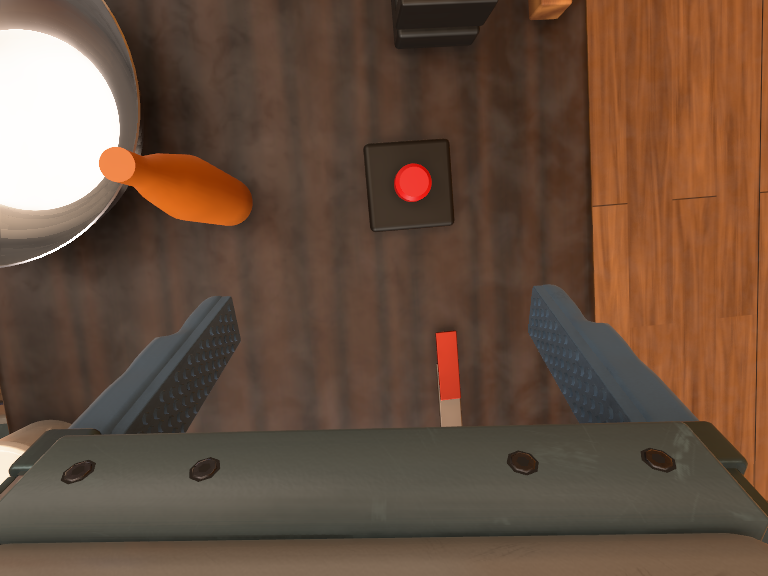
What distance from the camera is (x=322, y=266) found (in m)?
0.504

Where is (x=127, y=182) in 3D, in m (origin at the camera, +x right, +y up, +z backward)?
(-0.152, 0.062, -0.254)

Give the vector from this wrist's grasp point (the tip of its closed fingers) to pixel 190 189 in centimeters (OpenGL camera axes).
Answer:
(-14.1, 8.2, -15.3)

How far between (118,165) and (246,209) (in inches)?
8.58

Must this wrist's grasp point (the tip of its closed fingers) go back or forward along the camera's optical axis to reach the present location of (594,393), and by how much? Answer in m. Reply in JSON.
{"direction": "back", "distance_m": 0.055}

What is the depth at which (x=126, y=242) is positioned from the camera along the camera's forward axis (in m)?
0.481

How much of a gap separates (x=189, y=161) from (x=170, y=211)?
41 mm

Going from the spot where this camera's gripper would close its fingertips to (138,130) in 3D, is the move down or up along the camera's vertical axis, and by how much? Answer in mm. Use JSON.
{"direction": "up", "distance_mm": 151}

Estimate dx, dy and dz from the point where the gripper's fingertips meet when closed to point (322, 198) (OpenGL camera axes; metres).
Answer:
(-0.070, 0.113, -0.332)

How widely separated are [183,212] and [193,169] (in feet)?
0.117

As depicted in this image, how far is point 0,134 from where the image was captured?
45.1 cm

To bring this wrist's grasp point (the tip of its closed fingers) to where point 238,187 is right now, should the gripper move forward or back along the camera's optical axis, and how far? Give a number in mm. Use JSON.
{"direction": "forward", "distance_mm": 267}

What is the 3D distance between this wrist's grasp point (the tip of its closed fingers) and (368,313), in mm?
352

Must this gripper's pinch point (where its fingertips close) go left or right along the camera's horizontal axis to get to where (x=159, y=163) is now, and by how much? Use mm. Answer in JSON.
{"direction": "left", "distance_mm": 147}

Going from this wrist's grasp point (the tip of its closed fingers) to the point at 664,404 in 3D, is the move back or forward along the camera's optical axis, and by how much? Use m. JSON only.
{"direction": "back", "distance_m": 0.068}

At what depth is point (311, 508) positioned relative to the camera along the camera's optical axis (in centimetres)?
6.2

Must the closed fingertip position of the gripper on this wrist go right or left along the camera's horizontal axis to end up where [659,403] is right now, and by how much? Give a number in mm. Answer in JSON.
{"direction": "right", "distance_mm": 62}

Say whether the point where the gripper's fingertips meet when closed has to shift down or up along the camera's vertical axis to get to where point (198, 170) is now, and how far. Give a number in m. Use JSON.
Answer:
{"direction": "up", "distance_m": 0.100}

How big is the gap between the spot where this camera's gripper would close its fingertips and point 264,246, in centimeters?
36.3

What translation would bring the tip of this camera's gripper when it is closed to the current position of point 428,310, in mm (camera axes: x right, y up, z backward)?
(55, -17, -357)
